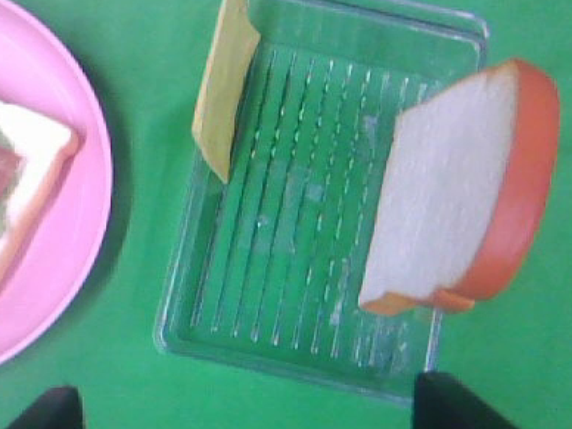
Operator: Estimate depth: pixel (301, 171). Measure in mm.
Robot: Depth: 411 millimeters.
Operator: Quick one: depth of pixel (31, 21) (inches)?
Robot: The camera is 14.7 inches from pixel (31, 21).
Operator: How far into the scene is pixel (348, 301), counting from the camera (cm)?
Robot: 40.0 centimeters or so.
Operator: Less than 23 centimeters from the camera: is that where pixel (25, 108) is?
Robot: No
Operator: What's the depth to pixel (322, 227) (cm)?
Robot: Close to 40.6 centimeters.
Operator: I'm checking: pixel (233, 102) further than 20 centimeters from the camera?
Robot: Yes
